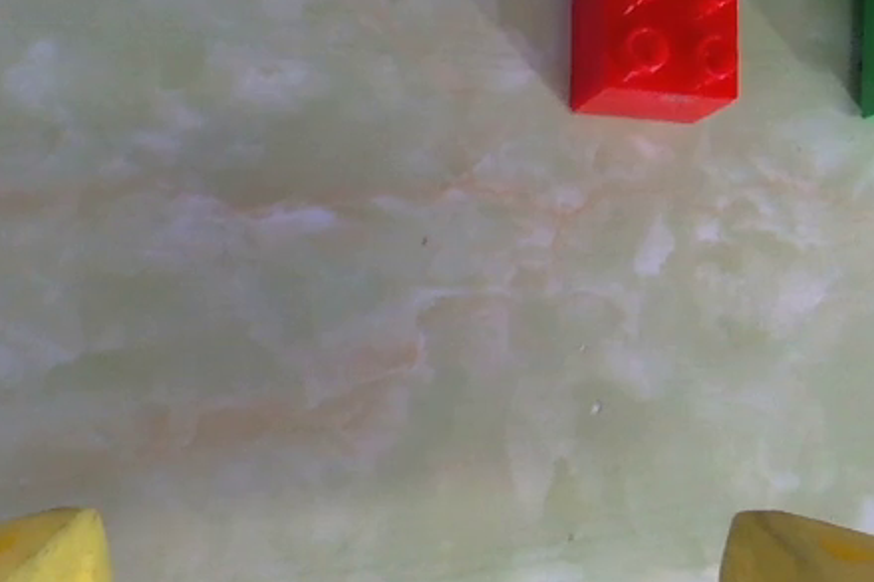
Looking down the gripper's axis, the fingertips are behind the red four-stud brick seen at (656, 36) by 9.7 centimetres.
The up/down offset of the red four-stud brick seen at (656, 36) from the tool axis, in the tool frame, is 3.3 centimetres up.
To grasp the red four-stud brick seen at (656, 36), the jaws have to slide right.
